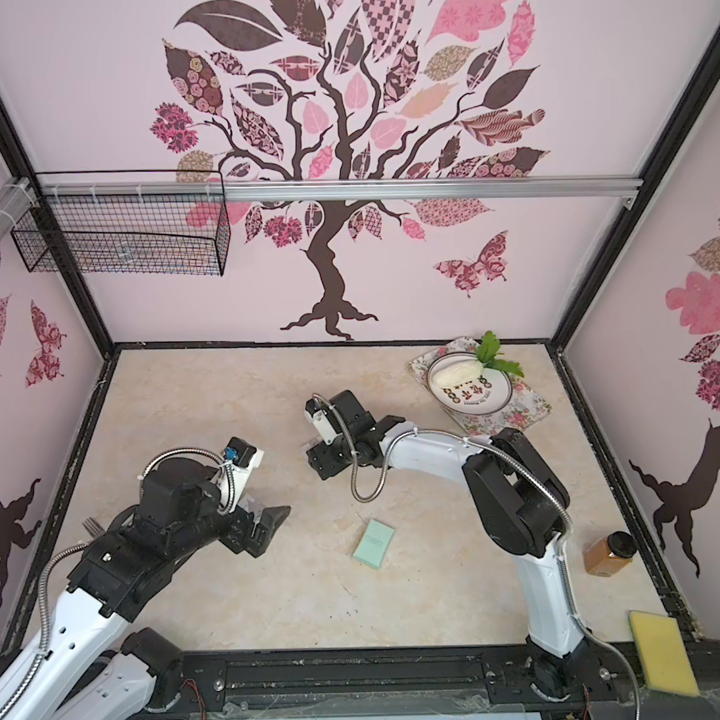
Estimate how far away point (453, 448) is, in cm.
61.9
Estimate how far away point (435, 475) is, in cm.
65.8
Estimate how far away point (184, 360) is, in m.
1.207
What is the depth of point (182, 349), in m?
1.240
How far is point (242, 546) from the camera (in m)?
0.631
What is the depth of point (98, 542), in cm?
52.0
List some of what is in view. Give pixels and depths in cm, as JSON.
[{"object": "white toy radish", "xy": [489, 347], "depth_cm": 116.5}, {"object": "mint green card", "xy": [377, 537], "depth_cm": 88.5}, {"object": "white round printed plate", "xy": [494, 387], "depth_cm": 113.1}]
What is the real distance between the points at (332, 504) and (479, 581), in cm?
30.0
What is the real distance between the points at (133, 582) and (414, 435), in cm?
40.4
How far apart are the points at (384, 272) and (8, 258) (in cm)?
76.8
